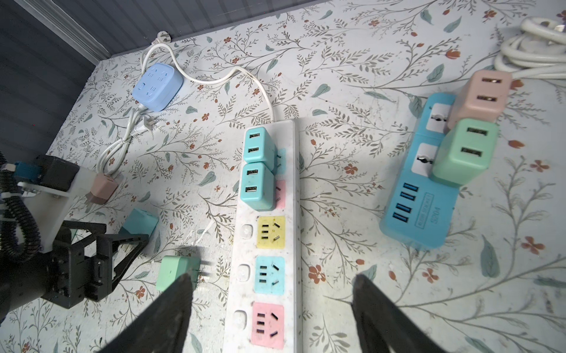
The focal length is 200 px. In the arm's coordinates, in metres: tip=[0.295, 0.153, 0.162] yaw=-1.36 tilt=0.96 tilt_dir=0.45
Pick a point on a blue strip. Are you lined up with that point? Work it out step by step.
Blue strip: at (419, 199)
Spot straight below the gripper: (313, 278)
Gap right in the image ≈ 0.112 m
Gap up in the image ≈ 0.066 m
Image right, in the arm's axes = (cos(yaw), sin(yaw)) = (cos(-1.36), sin(-1.36)) = (0.209, -0.978)
Image up, in the arm's axes = (-sin(yaw), cos(yaw)) = (0.978, 0.209)
Move = gap right * image right + gap up * image up = 0.112 * (0.209, -0.978) + 0.066 * (0.978, 0.209) = (0.088, -0.096) m
Goal = tip + move = (0.295, 0.153) + (0.088, -0.096) = (0.383, 0.057) m
Length of the move = sqrt(0.088^2 + (-0.096)^2) = 0.130 m
Lined up (within 0.02 m)? 0.130 >= 0.02, so no
